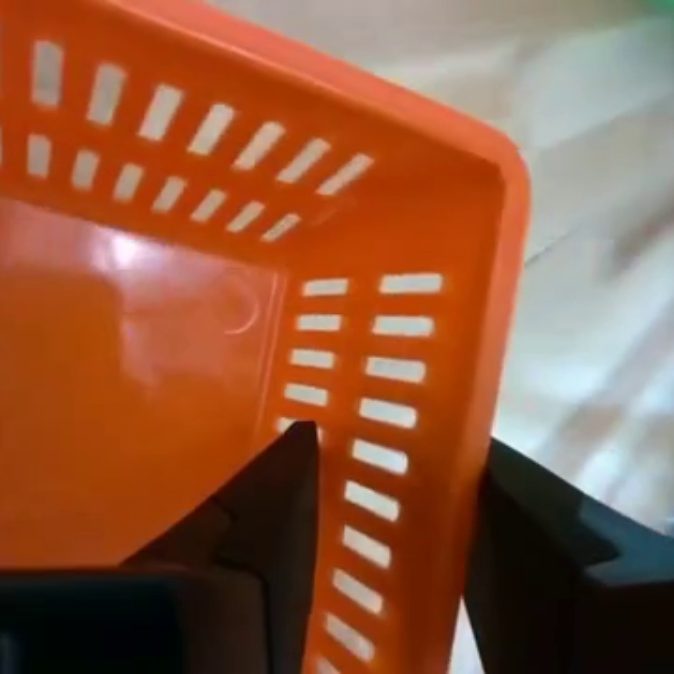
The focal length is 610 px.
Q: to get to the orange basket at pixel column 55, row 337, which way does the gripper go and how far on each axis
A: Left by 6.8cm, then up by 1.1cm, then forward by 2.8cm
